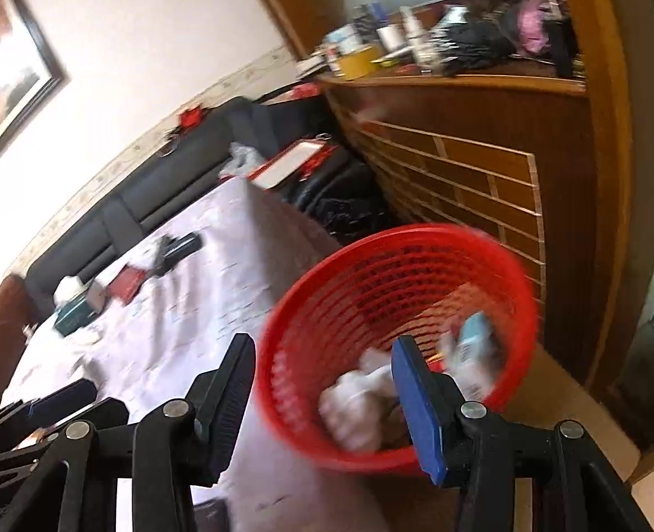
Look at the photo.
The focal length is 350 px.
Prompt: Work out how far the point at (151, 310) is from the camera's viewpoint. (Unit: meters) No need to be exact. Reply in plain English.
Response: The camera is separated from the point at (151, 310) by 0.50 meters.

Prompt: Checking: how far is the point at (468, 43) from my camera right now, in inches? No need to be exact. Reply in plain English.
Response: The point at (468, 43) has a depth from the camera of 14 inches.

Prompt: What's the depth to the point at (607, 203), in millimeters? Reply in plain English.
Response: The range from the camera to the point at (607, 203) is 300 millimeters.

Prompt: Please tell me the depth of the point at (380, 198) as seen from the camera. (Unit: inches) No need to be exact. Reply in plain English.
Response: In this image, the depth of the point at (380, 198) is roughly 46 inches.

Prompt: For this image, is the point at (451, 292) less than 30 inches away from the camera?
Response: yes

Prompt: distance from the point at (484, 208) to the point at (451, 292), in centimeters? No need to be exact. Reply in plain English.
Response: In the real scene, the point at (484, 208) and the point at (451, 292) are separated by 34 centimeters, point to point.

